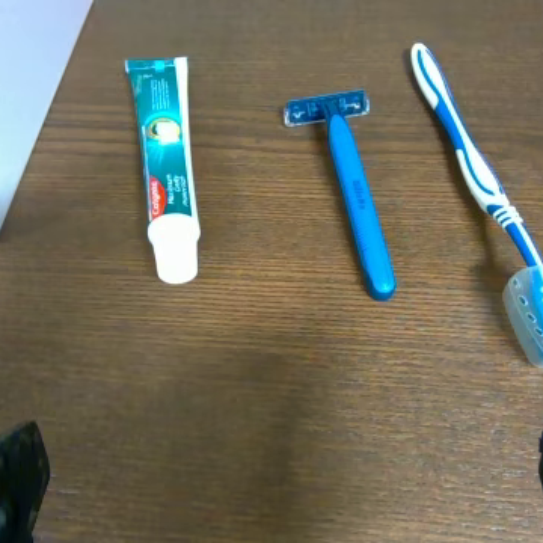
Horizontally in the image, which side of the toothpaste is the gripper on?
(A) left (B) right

B

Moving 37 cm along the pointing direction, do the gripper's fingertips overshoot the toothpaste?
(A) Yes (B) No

A

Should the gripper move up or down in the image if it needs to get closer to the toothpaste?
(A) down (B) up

B

